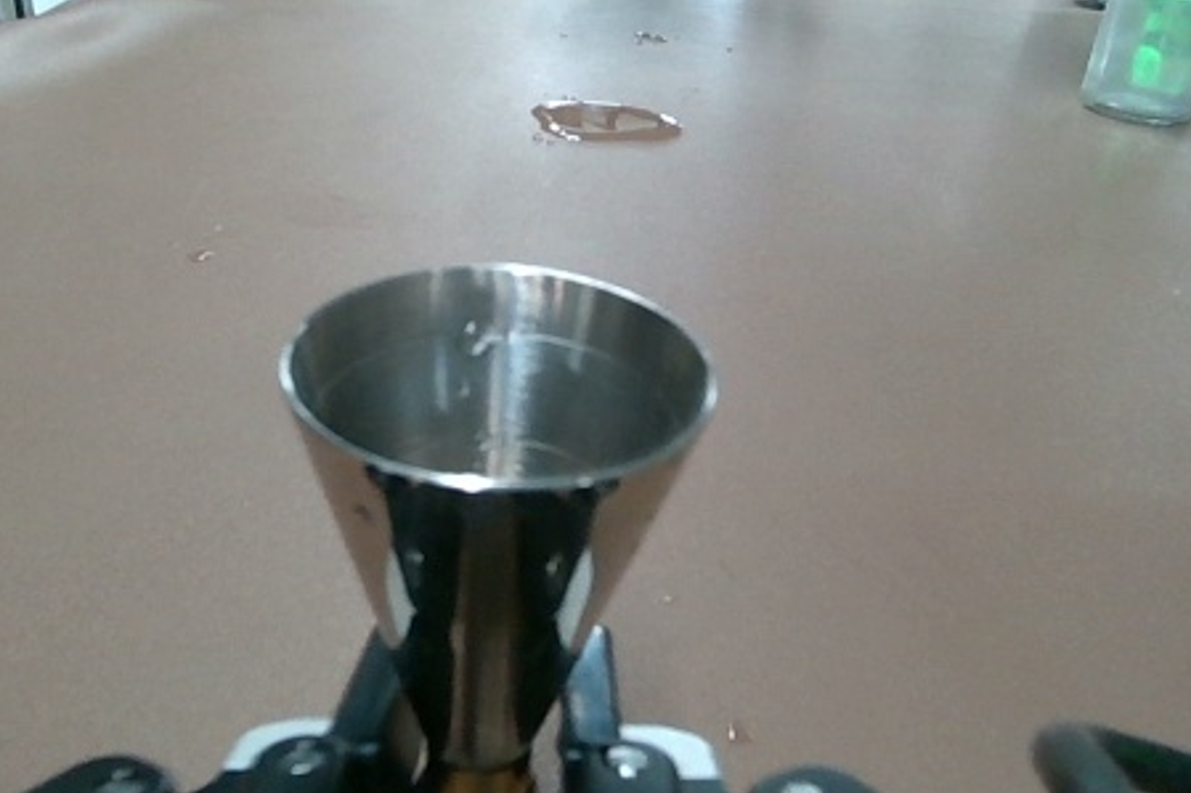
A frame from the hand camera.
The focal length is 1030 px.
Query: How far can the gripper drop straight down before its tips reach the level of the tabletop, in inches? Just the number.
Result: 1.6
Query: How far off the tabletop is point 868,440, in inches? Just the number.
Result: 0.0
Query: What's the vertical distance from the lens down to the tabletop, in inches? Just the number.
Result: 6.8
